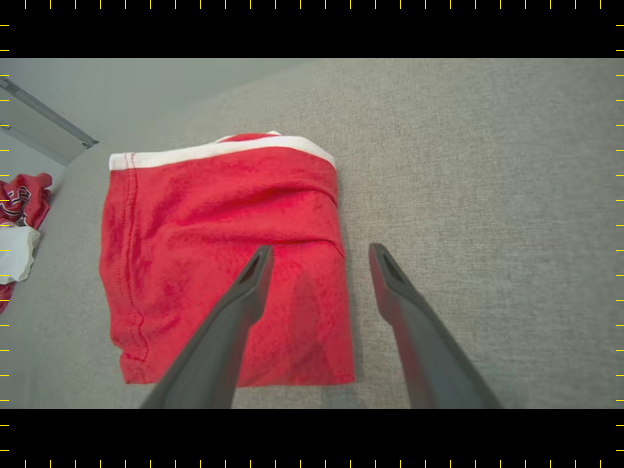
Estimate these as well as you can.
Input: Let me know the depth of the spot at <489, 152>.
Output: 6.1 inches
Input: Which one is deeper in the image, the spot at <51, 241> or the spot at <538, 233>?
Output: the spot at <51, 241>
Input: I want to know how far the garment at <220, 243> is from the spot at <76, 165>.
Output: 19.9 inches
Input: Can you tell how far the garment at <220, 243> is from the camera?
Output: 6.1 inches
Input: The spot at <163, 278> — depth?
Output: 6.0 inches
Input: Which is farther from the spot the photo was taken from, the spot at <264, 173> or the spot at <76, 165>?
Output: the spot at <76, 165>
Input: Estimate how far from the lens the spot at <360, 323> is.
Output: 5.5 inches
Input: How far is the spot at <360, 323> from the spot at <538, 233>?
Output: 4.3 inches
